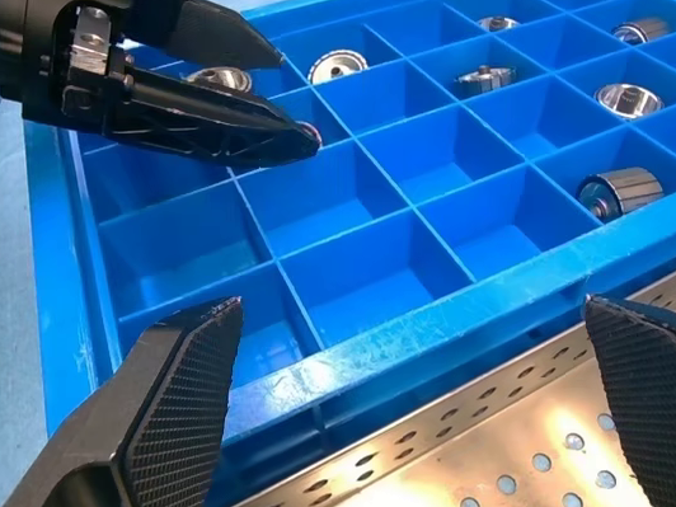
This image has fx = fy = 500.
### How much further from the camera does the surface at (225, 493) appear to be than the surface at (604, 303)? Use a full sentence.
Measured from the camera, the surface at (225, 493) sits behind the surface at (604, 303) by 50mm.

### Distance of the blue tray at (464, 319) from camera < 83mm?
no

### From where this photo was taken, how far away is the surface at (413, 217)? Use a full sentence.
The surface at (413, 217) sits 203mm from the camera.

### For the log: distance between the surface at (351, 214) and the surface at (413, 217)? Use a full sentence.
A straight line from the surface at (351, 214) to the surface at (413, 217) would be 53mm long.

